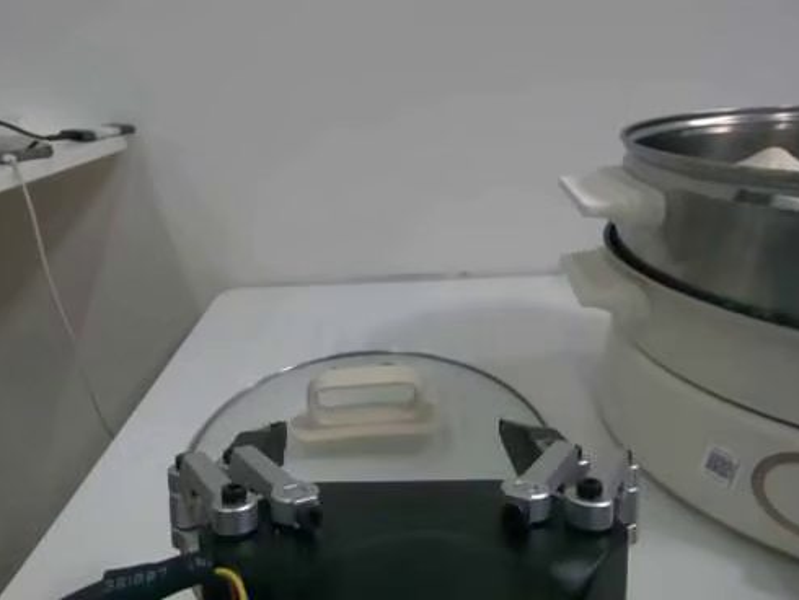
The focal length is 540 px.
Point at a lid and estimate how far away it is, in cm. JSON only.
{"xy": [392, 414], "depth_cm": 39.9}
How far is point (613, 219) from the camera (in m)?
0.313
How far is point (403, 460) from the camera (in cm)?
40.2
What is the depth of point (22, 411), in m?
0.845
